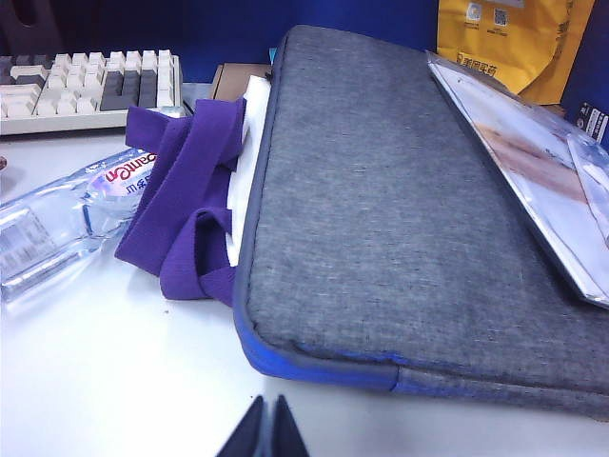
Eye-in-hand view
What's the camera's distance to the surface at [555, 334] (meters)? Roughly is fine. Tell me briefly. About 0.21 meters from the camera.
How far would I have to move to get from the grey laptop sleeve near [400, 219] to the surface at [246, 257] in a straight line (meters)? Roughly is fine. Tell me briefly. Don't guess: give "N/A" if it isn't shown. The distance is about 0.10 meters.
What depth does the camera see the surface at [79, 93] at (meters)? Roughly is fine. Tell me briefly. About 0.49 meters from the camera.
